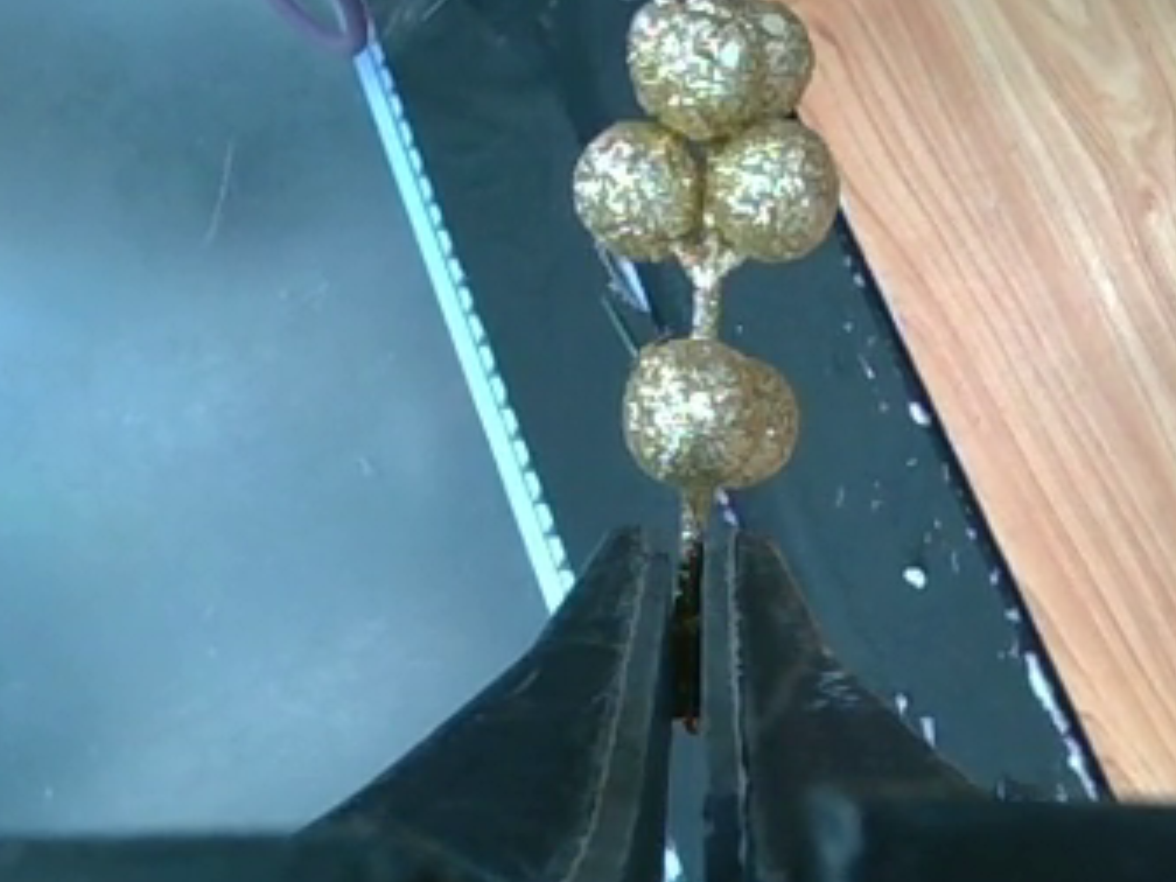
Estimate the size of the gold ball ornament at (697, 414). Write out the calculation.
True span ≈ 1.5 cm
Edges: (624, 414), (796, 414)
Span in the image = 796 − 624 = 172 px
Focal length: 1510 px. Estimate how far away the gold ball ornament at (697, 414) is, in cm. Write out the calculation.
Distance from the camera = focal length × true span ÷ span in the image = 1510 × 1.5 ÷ 172 = 13.2 cm
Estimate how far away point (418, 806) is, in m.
0.078
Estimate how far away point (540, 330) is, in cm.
46.5
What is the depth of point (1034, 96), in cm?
40.8
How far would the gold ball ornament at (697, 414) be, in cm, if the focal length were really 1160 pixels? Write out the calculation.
Distance from the camera = focal length × true span ÷ span in the image = 1160 × 1.5 ÷ 172 = 10.1 cm
